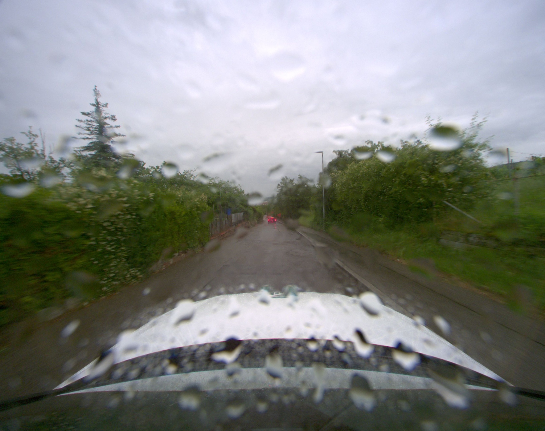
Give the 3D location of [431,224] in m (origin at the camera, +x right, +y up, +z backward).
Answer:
(4.42, -0.29, -5.80)

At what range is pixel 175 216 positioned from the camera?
7.01m

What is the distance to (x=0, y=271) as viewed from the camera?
99.9 inches

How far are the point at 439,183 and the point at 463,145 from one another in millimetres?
1728

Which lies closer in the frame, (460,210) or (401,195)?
(460,210)

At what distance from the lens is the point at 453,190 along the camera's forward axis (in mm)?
5867

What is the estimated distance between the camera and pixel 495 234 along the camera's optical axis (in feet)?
13.6

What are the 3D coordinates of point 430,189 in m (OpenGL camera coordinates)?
(4.42, 0.69, -5.84)

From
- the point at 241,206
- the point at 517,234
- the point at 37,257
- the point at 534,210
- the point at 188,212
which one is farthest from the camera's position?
the point at 241,206

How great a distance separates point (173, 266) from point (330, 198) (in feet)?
41.1

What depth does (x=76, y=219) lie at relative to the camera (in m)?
3.52

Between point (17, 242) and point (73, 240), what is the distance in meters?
0.72

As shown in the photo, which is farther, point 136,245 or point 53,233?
point 136,245

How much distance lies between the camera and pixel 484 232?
170 inches

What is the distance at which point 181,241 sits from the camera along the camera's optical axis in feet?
25.1

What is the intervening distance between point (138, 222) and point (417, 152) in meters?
8.33

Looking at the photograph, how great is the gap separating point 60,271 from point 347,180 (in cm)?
1014

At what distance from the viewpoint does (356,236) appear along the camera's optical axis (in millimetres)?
8822

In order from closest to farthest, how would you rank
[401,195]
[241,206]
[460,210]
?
[460,210] < [401,195] < [241,206]

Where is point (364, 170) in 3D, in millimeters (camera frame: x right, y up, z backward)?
(3800, 1881, -8827)

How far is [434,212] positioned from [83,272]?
8377mm

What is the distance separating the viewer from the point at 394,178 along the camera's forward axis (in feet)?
23.3

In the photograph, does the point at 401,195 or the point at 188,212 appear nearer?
the point at 401,195
